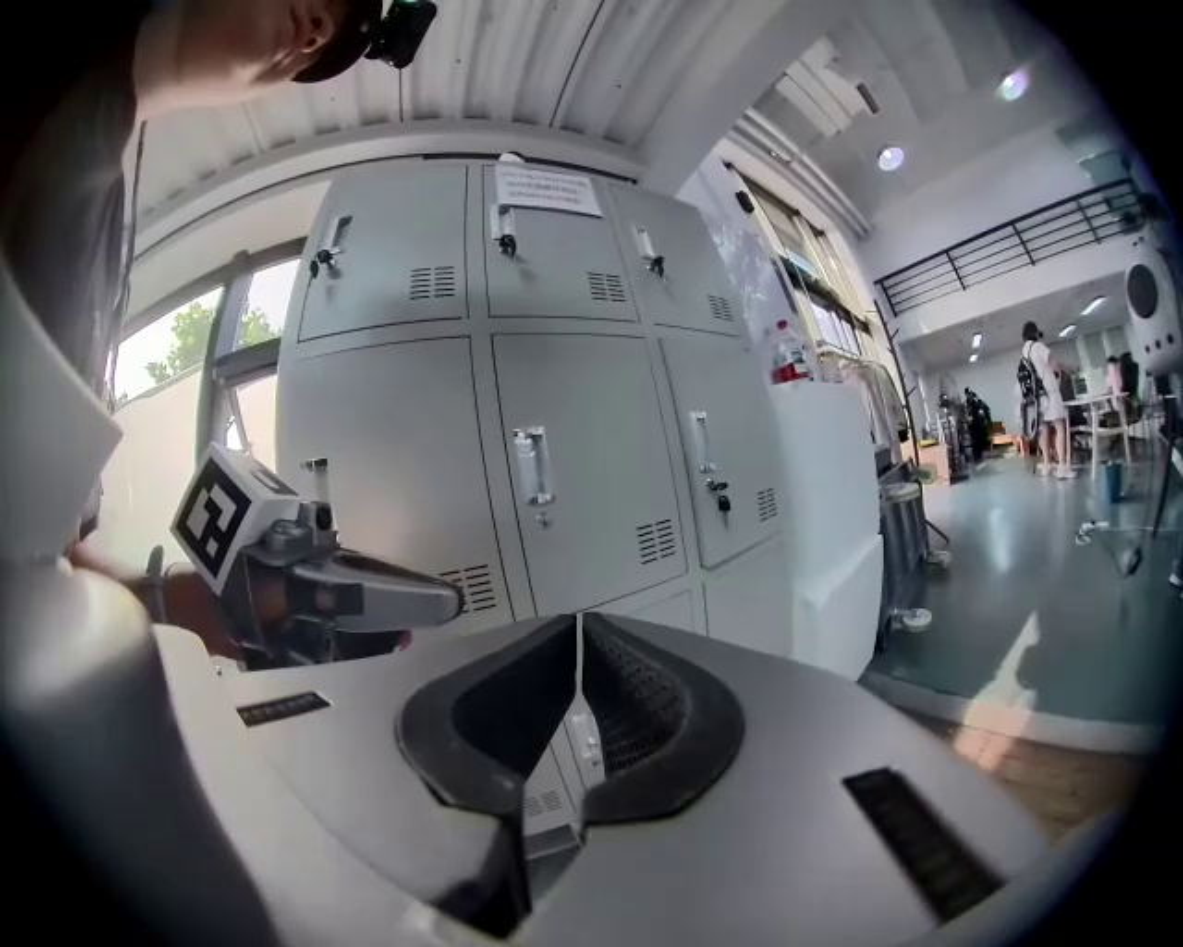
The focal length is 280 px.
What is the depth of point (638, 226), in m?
0.485
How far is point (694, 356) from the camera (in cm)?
49.3
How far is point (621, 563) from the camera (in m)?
0.407
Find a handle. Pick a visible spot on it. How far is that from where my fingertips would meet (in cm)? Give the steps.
Where the fingertips would meet: at (574, 604), depth ~ 10.7 cm
Handle: at (527, 439), depth ~ 37.2 cm
Ahead = object depth - fingertip depth = 37.2 - 10.7 = 26.5 cm
Right of the fingertips ~ -7.9 cm
Down from the fingertips ~ -9.9 cm
Total distance = sqrt(ahead**2 + right**2 + down**2) = sqrt(26.5**2 + (-7.9)**2 + (-9.9)**2) = 29.4 cm
